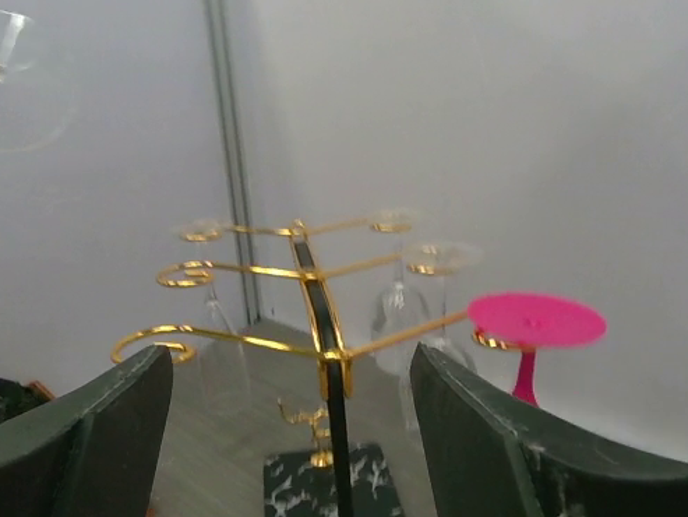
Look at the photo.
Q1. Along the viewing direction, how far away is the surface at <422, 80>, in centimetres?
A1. 73.4

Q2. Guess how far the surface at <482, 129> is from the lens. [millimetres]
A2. 699

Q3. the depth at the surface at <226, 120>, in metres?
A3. 0.984

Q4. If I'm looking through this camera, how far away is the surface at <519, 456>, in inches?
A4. 3.2

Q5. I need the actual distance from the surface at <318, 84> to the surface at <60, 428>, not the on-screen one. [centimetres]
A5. 82.2

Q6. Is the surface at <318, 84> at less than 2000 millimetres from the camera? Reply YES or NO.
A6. YES.

